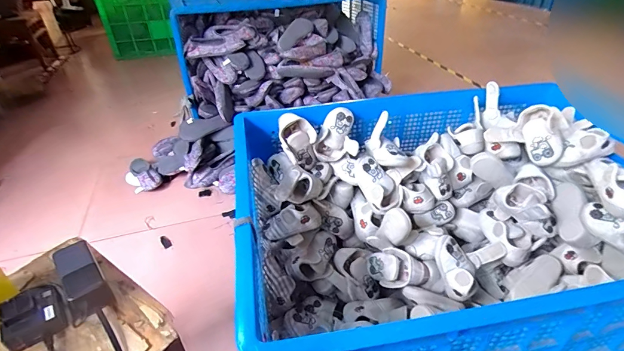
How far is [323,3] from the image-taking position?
5.703 feet

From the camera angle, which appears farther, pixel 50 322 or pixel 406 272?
pixel 406 272

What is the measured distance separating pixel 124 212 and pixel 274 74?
2.996 ft

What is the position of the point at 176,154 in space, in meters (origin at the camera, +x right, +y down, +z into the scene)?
(-0.663, -0.104, 1.683)

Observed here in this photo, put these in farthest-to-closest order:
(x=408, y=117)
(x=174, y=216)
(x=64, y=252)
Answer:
1. (x=174, y=216)
2. (x=408, y=117)
3. (x=64, y=252)

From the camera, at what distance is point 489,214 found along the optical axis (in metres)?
0.87

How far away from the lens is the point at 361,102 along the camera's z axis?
0.92 meters

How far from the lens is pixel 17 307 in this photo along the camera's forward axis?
20.27 inches

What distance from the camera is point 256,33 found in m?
1.50

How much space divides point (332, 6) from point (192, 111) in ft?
2.98

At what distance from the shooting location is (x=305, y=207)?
850mm

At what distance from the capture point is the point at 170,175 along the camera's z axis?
1534 mm

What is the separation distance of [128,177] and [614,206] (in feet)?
5.72

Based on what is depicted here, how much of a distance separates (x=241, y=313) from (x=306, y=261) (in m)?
0.40

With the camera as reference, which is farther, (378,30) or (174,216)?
(378,30)

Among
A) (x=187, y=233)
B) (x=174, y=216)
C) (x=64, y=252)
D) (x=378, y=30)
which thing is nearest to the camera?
(x=64, y=252)

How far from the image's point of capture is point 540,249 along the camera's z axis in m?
0.81

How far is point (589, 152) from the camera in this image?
2.615ft

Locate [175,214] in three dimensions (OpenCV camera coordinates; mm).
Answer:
(-595, 168, 1503)

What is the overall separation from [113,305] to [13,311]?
129 millimetres

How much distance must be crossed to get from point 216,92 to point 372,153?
971mm

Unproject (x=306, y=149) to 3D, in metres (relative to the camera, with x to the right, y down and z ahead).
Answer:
(-0.014, -0.065, 0.859)

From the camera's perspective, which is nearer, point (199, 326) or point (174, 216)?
point (199, 326)
